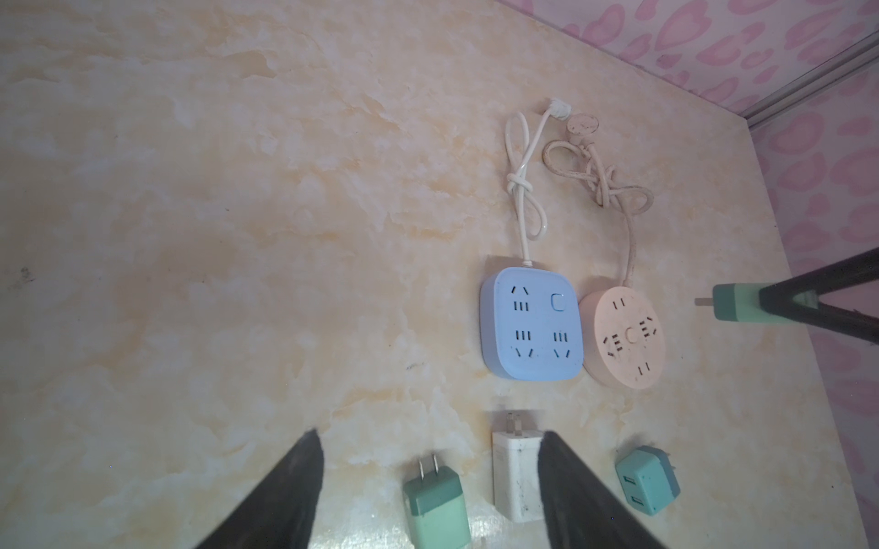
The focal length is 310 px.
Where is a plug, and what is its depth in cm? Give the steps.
Position in the image: (435, 494)
Opposite edges: (407, 509), (463, 498)
Apparent size = sqrt((463 - 407)^2 + (509 - 498)^2) = 57 px
Actual size: about 4.3 cm
Distance from the camera = focal length * actual size / apparent size = 310 * 4.3 / 57 = 23.4 cm
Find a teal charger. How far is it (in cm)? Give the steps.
Position in the image: (651, 488)
Opposite edges: (623, 489), (673, 470)
Apparent size = sqrt((673 - 623)^2 + (489 - 470)^2) = 53 px
Actual size: about 5.2 cm
Distance from the camera = focal length * actual size / apparent size = 310 * 5.2 / 53 = 30.4 cm
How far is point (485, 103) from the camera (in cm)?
37.8
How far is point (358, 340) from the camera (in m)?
0.260
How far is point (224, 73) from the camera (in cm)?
27.7
